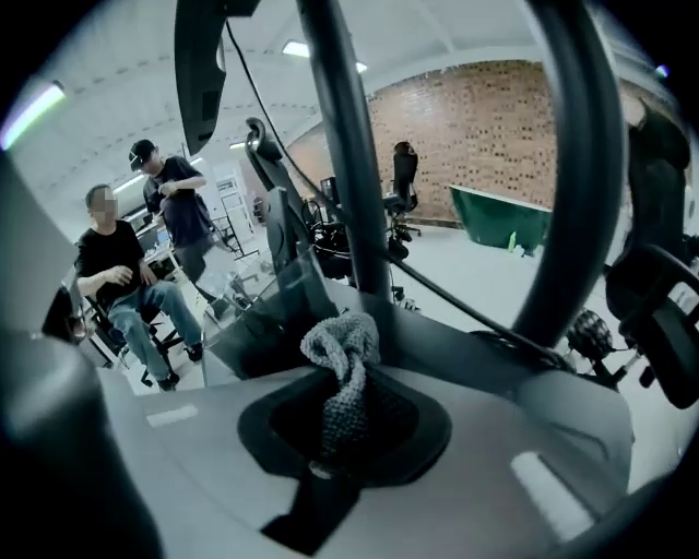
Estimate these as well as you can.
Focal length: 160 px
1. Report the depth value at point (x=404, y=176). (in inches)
65.7 in.
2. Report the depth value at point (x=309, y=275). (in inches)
4.4 in.
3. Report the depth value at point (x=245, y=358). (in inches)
3.9 in.
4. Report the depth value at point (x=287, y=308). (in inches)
4.3 in.
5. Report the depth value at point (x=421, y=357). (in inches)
5.1 in.
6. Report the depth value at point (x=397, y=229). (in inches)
30.7 in.
